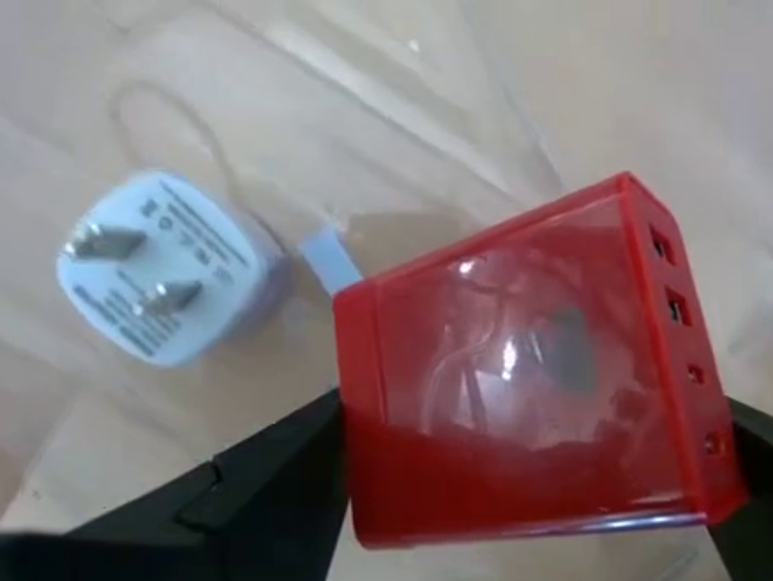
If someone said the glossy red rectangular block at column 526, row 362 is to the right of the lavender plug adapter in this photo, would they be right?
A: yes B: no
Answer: A
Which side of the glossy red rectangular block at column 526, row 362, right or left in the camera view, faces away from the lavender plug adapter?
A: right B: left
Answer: A
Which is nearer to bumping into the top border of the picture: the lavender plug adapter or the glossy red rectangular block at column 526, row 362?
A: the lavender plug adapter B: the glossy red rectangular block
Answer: A
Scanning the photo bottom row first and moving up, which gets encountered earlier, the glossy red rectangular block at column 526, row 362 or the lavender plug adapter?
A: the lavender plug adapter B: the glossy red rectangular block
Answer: B
